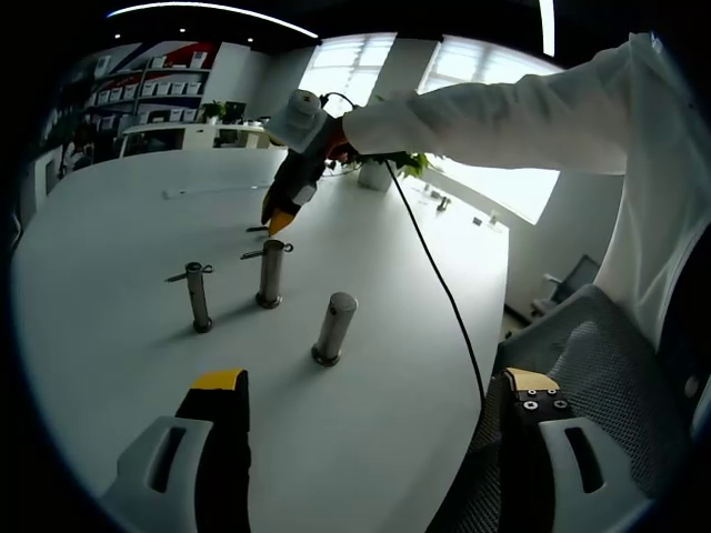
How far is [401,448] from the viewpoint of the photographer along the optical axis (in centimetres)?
14.1

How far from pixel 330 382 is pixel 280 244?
4.91 inches

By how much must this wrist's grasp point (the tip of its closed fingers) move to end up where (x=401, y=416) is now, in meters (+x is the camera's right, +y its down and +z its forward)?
(0.022, 0.062, 0.050)

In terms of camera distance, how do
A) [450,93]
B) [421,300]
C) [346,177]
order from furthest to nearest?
[346,177] > [421,300] > [450,93]

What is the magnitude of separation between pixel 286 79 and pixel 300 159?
15.966 feet

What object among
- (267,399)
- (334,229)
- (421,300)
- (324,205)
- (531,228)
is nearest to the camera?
(267,399)

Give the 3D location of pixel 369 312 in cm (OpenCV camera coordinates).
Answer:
(-0.1, 4.7, 26.6)

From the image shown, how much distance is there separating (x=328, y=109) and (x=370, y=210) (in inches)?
134.27

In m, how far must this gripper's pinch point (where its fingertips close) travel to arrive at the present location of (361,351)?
0.101

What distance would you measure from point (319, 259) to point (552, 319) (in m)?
0.330

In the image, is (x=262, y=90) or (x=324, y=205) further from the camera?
(x=262, y=90)

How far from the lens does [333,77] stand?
2.749m

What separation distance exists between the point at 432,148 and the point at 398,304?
198mm

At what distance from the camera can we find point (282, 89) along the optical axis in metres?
3.310

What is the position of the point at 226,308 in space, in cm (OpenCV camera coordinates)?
(-13.8, 3.5, 19.3)

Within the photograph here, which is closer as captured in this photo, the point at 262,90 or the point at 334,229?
the point at 334,229

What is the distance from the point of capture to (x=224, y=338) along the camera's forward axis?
0.548 ft

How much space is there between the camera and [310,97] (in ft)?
0.631

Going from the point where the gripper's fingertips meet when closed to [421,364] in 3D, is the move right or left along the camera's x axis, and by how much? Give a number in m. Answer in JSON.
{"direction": "right", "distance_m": 0.049}

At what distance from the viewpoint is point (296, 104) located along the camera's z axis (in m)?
0.194

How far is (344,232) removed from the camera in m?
0.425

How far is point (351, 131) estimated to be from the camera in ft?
0.801

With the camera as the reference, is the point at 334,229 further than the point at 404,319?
Yes

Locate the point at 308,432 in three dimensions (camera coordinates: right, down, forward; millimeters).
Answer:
(-43, 113, 132)

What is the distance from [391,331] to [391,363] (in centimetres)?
4.5

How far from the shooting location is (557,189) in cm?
162.9

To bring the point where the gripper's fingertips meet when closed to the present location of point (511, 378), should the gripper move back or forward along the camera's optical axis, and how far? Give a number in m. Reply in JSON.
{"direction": "back", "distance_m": 0.026}
